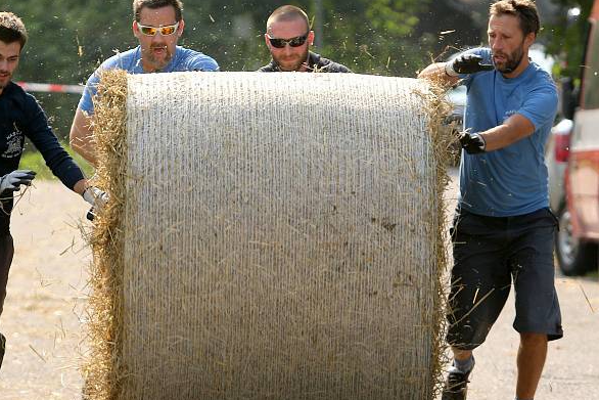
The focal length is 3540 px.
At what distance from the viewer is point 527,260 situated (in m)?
16.1

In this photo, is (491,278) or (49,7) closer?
(491,278)

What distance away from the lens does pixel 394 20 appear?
75364mm

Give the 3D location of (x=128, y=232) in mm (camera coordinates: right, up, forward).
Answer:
(-666, -127, 13766)

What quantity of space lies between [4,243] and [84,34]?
45.0 meters

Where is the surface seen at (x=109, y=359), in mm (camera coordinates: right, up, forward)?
(-752, -632, 14028)

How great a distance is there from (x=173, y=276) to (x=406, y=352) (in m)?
1.02

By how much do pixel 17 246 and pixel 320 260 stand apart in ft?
67.4

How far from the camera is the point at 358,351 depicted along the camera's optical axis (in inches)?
552

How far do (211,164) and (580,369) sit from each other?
748 centimetres

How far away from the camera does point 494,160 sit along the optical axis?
1597 cm

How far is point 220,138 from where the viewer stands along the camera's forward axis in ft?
46.0

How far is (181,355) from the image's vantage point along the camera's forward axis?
45.5 ft

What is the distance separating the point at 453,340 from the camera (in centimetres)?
1638

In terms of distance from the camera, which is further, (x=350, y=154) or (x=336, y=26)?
(x=336, y=26)

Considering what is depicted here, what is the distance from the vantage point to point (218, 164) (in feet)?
45.6

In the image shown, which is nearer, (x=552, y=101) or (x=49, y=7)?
(x=552, y=101)

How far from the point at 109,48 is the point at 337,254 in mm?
45473

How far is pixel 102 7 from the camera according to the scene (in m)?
66.4

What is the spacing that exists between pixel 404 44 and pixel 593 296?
14.4m

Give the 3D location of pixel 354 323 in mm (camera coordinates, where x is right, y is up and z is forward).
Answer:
(215, -486, 13915)
